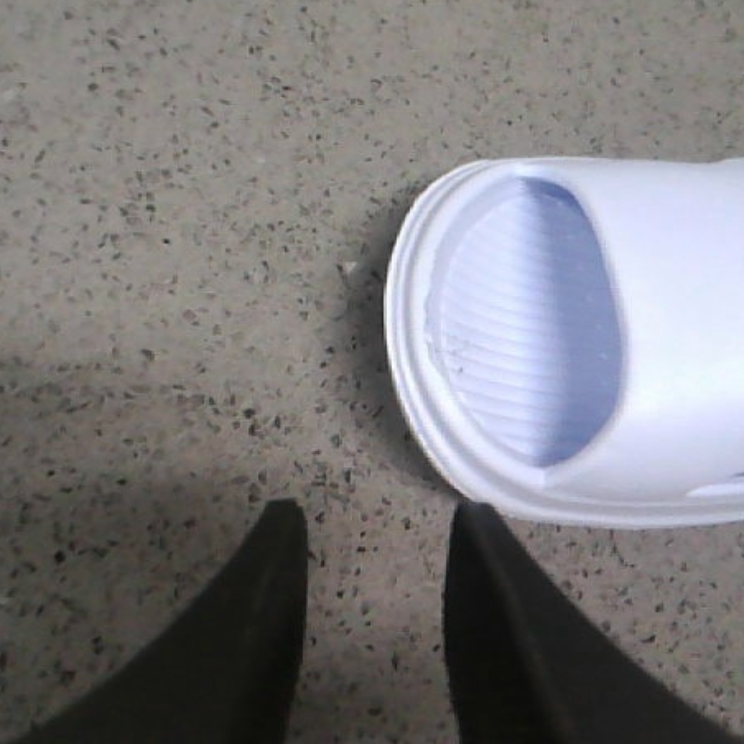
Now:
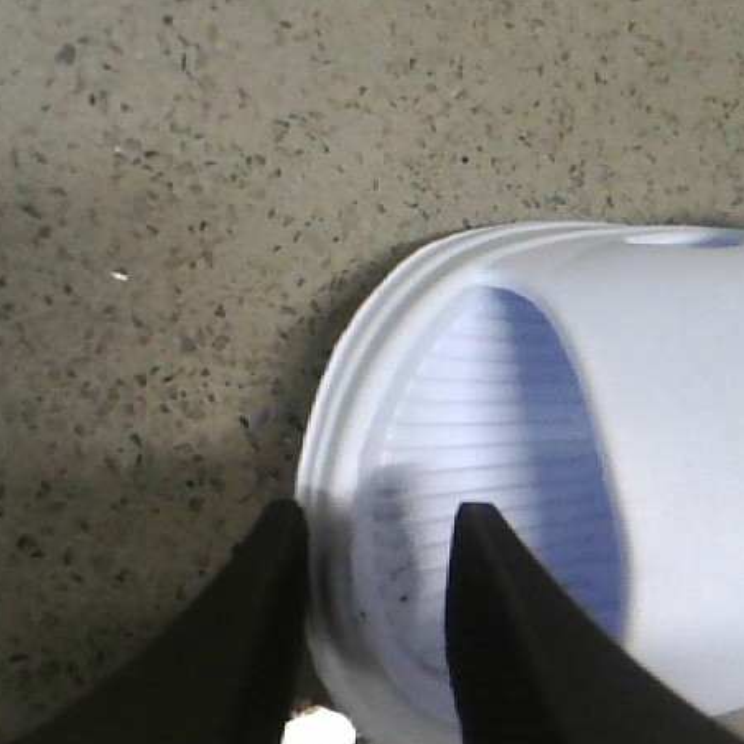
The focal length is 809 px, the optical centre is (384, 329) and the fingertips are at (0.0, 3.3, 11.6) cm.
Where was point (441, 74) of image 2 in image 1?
[494, 65]
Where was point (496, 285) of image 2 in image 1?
[531, 175]
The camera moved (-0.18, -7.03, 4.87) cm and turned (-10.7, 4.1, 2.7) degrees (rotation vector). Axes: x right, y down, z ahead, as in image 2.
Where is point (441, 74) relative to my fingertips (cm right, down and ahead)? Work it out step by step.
Match in image 1: (494, 65)
Lens distortion: small
Without the rotation = (494, 65) rotated by (10.7, -4.1, -2.7) degrees = (425, -117)
Parallax in y = -117 - 74 = -191 px
Pixels from centre = -117 - 329 = -446 px
Depth = (focal length · move down - pixels from centre · move ahead) / parallax = (809 · (-7.03) - (-446) · 4.87) / (-191) = (-5687.27 - (-2172.02)) / (-191) = -3515.25 / (-191) = 18.4 cm
Right of the camera = (x - centre x) · depth / focal length = (441 - 384) · 18.4 / 809 = 1.3 cm
Down from the camera = (y - centre y) · depth / focal length = (74 - 329) · 18.4 / 809 = -5.8 cm
Offset = (right, down, depth) - fingertips = (1.3, -5.8, 18.4) - (0.0, 3.3, 11.6) = (1.3, -9.1, 6.8) cm
Is that point where the fingertips would close? no
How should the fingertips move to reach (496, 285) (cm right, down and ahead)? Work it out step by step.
Match in image 1: (531, 175)
Lens distortion: small
Without the rotation = (531, 175) rotated by (10.7, -4.1, -2.7) degrees = (467, 7)
Parallax in y = 7 - 285 = -278 px
Pixels from centre = 7 - 329 = -322 px
Depth = (focal length · move down - pixels from centre · move ahead) / parallax = (809 · (-7.03) - (-322) · 4.87) / (-278) = (-5687.27 - (-1568.14)) / (-278) = -4119.13 / (-278) = 14.8 cm
Right of the camera = (x - centre x) · depth / focal length = (496 - 384) · 14.8 / 809 = 2.0 cm
Down from the camera = (y - centre y) · depth / focal length = (285 - 329) · 14.8 / 809 = -0.8 cm
Offset = (right, down, depth) - fingertips = (2.0, -0.8, 14.8) - (0.0, 3.3, 11.6) = (2.0, -4.1, 3.2) cm
Is that point where the fingertips would close? no
